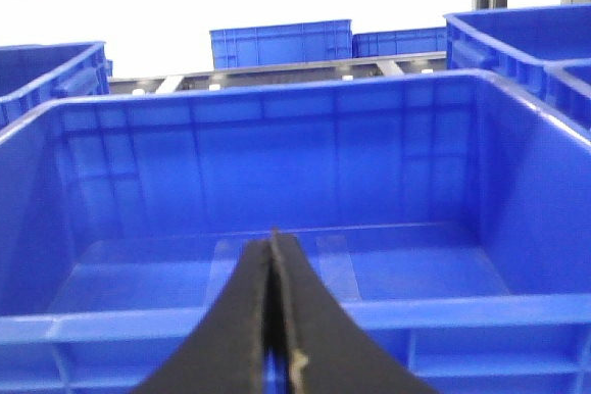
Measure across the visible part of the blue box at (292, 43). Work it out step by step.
Physical size: about 41.8 cm
Endpoints: (212, 50), (351, 39)
Size in pixels = sqrt((351 - 212)^2 + (50 - 39)^2) = 139 px
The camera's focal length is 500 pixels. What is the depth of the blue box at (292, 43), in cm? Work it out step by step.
Distance from the camera = focal length * physical size / size in pixels = 500 * 41.8 / 139 = 150.4 cm
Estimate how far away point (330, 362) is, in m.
0.067
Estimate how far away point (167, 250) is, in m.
0.518
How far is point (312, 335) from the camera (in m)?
0.074
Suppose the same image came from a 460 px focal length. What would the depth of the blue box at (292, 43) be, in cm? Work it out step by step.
Distance from the camera = focal length * physical size / size in pixels = 460 * 41.8 / 139 = 138.3 cm
